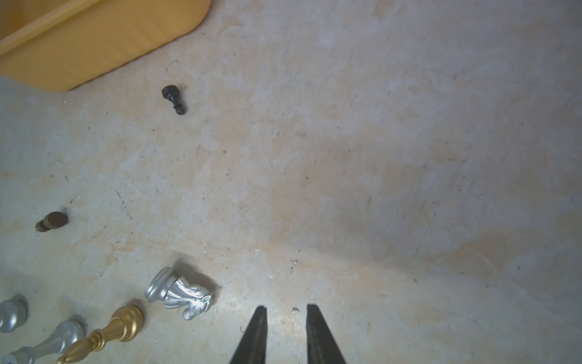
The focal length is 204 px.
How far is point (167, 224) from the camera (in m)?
0.196
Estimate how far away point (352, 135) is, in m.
0.173
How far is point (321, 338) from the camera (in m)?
0.071
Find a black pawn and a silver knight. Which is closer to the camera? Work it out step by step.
Black pawn: at (172, 98), depth ≈ 19.3 cm
Silver knight: at (179, 293), depth ≈ 17.2 cm
Depths: 17.2 < 19.3
Closer to the camera: silver knight
